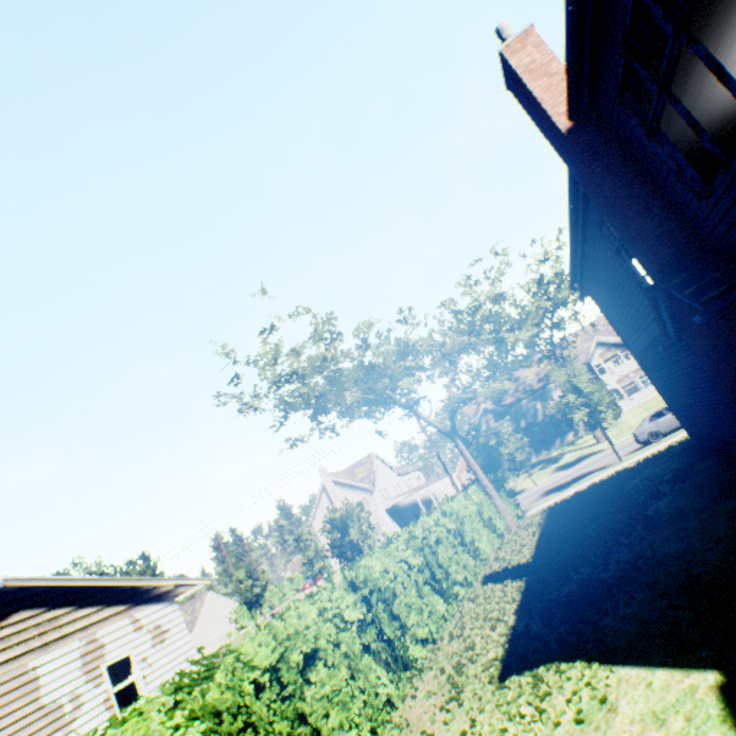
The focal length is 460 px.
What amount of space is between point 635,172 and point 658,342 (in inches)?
255

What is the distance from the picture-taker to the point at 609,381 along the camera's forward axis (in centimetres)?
5072

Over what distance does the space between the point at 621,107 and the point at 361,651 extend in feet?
31.7

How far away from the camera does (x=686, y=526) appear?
822cm

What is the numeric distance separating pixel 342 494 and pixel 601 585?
179ft

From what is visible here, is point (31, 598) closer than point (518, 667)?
No

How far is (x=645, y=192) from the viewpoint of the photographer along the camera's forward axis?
6865mm

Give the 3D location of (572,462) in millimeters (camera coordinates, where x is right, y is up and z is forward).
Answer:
(18645, -8672, 40476)

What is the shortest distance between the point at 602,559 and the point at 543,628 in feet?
8.69

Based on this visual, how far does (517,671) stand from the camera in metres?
6.50

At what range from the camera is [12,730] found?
36.8 ft

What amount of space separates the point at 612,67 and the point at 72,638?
1808cm

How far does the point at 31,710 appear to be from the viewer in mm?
11697

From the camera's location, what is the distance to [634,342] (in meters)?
14.5

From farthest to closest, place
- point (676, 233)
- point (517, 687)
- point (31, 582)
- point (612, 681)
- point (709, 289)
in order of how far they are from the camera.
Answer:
point (31, 582) → point (676, 233) → point (517, 687) → point (709, 289) → point (612, 681)

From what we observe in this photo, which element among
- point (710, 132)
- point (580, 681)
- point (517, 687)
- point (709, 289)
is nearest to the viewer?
point (580, 681)

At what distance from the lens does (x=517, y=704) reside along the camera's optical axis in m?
5.65

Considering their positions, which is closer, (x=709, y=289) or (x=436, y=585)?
(x=709, y=289)

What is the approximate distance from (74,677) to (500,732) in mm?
13005

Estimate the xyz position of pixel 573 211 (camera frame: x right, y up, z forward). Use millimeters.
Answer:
(4742, 3553, 10522)

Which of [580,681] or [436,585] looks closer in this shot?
[580,681]

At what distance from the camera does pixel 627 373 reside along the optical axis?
164 ft

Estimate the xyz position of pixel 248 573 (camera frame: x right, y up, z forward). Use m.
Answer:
(-12.59, -22.17, 49.14)
